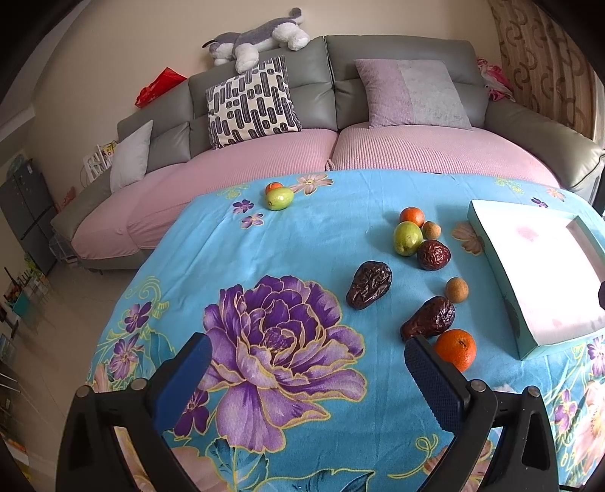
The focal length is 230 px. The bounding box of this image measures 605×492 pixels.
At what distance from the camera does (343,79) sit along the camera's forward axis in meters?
0.81

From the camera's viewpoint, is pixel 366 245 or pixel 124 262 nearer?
pixel 366 245

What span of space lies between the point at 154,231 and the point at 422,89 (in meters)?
1.09

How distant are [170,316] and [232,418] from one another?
6.10 inches

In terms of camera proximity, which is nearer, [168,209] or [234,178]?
[234,178]

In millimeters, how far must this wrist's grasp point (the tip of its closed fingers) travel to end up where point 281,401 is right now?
91

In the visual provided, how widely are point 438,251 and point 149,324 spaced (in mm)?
364

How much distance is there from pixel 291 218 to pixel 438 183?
282 millimetres

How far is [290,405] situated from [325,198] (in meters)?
0.32

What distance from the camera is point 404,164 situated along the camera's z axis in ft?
1.54

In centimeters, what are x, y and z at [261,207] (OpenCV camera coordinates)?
(-8.1, -10.7, 40.4)

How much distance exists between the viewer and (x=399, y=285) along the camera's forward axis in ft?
0.77

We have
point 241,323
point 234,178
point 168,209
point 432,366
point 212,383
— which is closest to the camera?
point 432,366

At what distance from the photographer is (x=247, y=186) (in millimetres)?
475

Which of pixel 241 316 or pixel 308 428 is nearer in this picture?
pixel 308 428

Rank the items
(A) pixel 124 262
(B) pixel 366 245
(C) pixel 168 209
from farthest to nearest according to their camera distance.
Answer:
(A) pixel 124 262 → (C) pixel 168 209 → (B) pixel 366 245

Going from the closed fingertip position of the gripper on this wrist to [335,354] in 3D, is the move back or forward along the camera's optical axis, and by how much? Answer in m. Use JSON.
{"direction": "forward", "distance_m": 0.067}

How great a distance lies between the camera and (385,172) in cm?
41.5

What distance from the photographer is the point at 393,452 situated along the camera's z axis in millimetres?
123

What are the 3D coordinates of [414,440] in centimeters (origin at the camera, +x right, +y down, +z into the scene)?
(8.1, 13.1, 12.5)

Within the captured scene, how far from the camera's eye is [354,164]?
1.684ft

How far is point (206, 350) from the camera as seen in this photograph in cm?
10.1

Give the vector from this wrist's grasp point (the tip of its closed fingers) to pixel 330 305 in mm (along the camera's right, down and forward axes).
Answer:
(24, 5, 102)

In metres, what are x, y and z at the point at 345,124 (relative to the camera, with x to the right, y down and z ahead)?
(0.169, -0.628, 0.876)

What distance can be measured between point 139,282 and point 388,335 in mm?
368

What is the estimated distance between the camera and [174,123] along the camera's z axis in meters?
1.01

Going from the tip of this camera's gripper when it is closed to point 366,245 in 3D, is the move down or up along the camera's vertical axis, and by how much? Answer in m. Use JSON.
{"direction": "up", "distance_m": 0.062}
